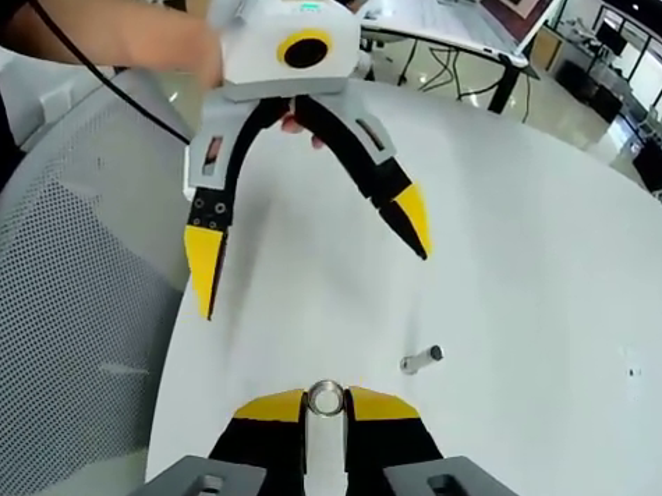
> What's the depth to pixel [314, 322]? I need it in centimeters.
roughly 24.5 centimeters
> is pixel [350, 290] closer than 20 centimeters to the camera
no
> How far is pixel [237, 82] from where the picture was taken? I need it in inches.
roughly 5.2 inches
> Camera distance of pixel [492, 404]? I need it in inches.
roughly 8.4 inches
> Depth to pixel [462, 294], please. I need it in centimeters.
roughly 27.1 centimeters
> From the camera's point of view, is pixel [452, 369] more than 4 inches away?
yes
